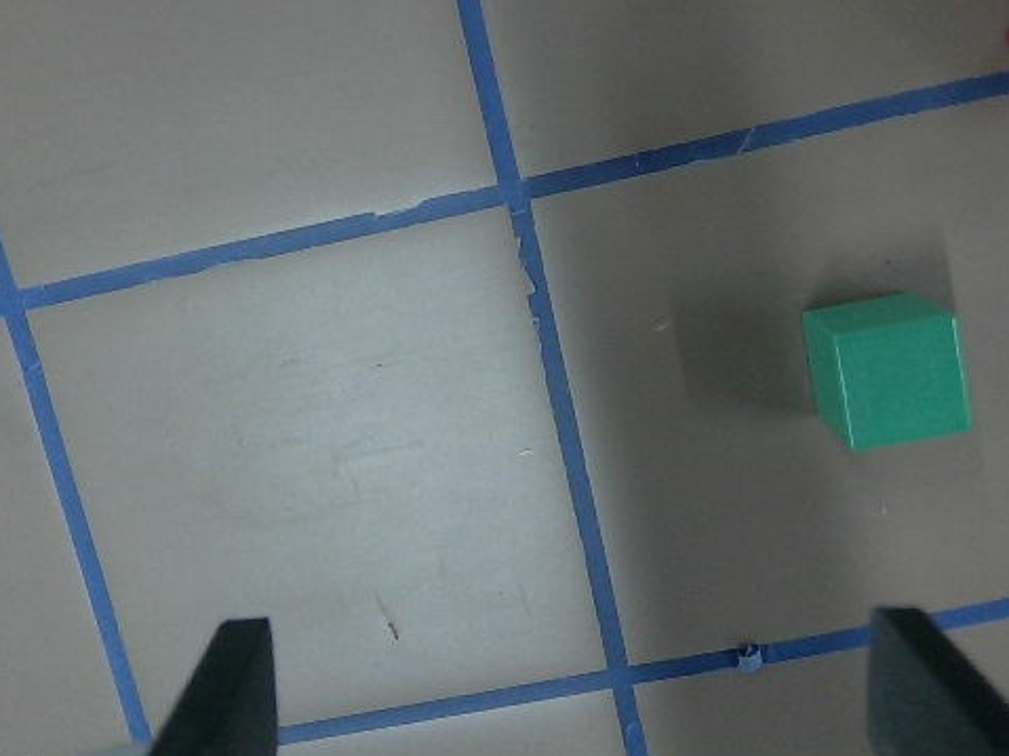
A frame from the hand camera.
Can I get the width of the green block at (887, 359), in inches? around 2.3 inches
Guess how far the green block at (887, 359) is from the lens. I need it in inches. around 15.2 inches
